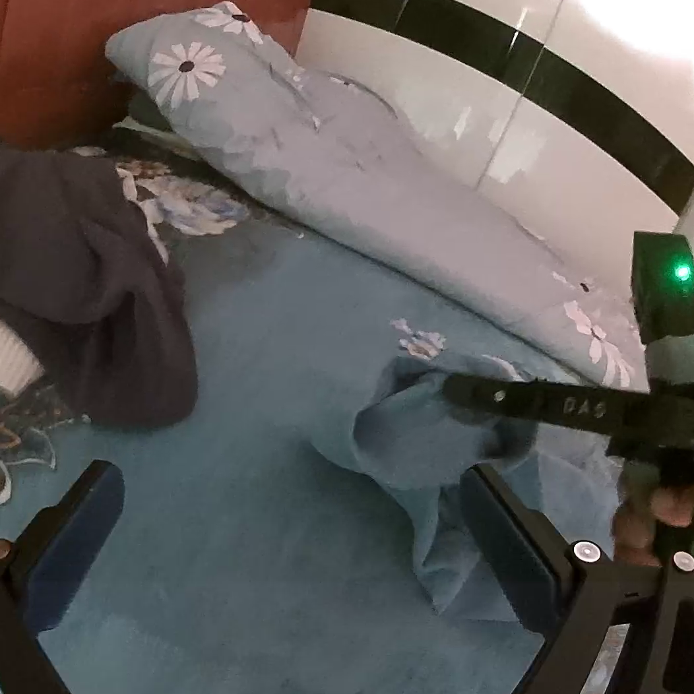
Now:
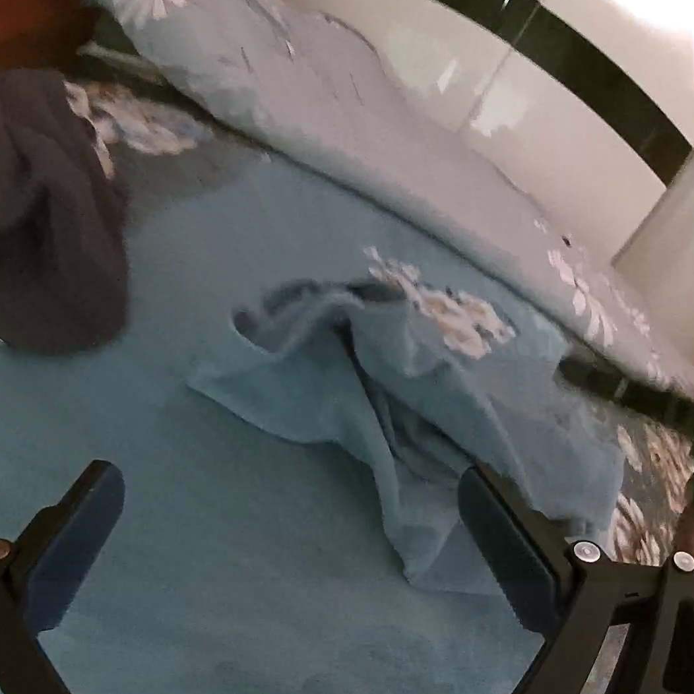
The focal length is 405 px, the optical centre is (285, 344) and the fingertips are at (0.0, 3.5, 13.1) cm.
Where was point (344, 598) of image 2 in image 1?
[374, 627]
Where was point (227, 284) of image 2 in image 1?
[278, 364]
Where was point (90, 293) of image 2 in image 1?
[167, 378]
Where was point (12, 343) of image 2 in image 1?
[96, 419]
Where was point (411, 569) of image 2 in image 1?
[437, 602]
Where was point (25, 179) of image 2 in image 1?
[100, 276]
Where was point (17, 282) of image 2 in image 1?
[94, 364]
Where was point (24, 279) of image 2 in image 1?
[100, 362]
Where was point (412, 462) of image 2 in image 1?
[443, 513]
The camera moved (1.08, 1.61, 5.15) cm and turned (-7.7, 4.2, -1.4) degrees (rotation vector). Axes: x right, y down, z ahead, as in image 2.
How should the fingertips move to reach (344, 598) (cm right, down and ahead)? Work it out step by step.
Same point in image 1: (374, 627)
Lens distortion: too large to triangulate
Estimated depth ≈ 18.9 cm
Right of the camera ≈ 3.2 cm
Down from the camera ≈ 14.0 cm
From the fingertips = (right, down, depth) - fingertips = (3.2, 14.0, 18.9) - (0.0, 3.5, 13.1) = (3.2, 10.5, 5.8) cm
Between the fingers? no
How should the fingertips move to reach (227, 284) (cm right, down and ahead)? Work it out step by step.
Same point in image 1: (278, 364)
Lens distortion: small
Corrected for the turn = (278, 364) rotated by (7.7, -4.2, 1.4) degrees = (248, 309)
Disparity in y = 309 - 284 = 25 px
Pixels from centre = 309 - 344 = -35 px
Depth = (focal length × move down - pixels from centre × move ahead) / disparity = (405 × 1.61 - (-35) × 5.15) / 25 = (652.05 - (-180.25)) / 25 = 832.3 / 25 = 33.3 cm
Right of the camera = (x - centre x) × depth / focal length = (227 - 285) × 33.3 / 405 = -4.8 cm
Down from the camera = (y - centre y) × depth / focal length = (284 - 344) × 33.3 / 405 = -4.9 cm
From the fingertips = (right, down, depth) - fingertips = (-4.8, -4.9, 33.3) - (0.0, 3.5, 13.1) = (-4.8, -8.4, 20.2) cm
Between the fingers? no
